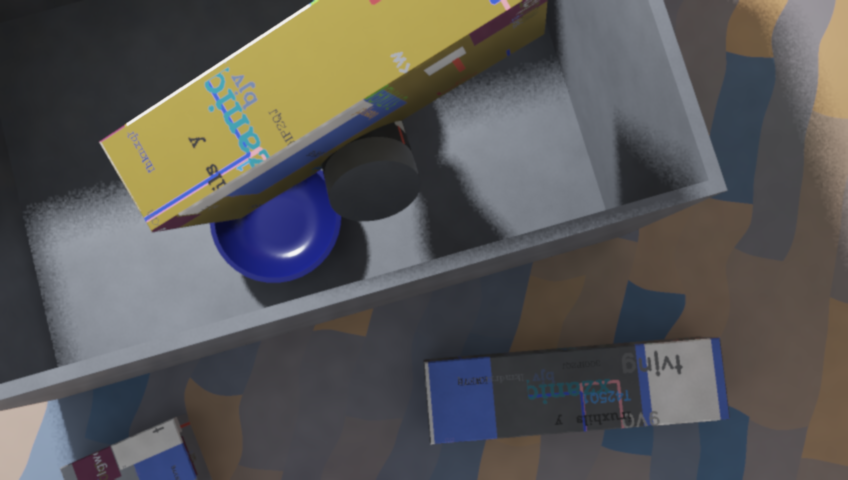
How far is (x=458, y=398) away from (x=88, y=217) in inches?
10.52

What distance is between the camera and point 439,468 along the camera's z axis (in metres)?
0.474

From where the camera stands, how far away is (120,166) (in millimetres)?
295

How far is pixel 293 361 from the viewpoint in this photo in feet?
1.579

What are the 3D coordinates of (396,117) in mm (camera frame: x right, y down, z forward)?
(-13, -58, 353)

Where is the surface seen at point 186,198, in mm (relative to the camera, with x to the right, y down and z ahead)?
(-93, -16, 292)

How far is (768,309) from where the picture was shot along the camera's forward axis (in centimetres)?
48.5

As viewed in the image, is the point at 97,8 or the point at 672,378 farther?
the point at 97,8

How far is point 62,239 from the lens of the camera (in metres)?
0.487

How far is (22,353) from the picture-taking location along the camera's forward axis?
441mm

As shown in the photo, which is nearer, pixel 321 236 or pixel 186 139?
pixel 186 139

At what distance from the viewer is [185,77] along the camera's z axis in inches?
19.65

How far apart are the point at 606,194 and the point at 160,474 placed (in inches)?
12.77

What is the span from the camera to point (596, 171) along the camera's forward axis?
48.5cm

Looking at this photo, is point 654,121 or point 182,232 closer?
point 654,121

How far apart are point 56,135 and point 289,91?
287 millimetres

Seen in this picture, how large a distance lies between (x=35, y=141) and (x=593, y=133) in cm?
36.4
